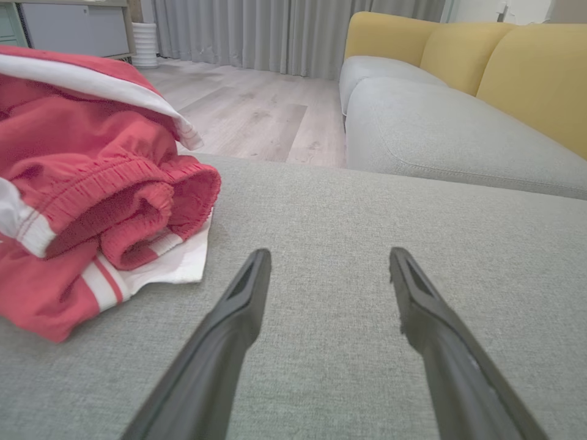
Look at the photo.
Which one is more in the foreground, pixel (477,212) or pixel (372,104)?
pixel (477,212)
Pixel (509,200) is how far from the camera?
355 millimeters
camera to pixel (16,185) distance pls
178 millimeters
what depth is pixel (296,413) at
146 millimeters
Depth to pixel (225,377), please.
68 millimeters
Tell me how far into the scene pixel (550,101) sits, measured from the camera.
872 millimeters
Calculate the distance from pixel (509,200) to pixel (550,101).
839 millimeters
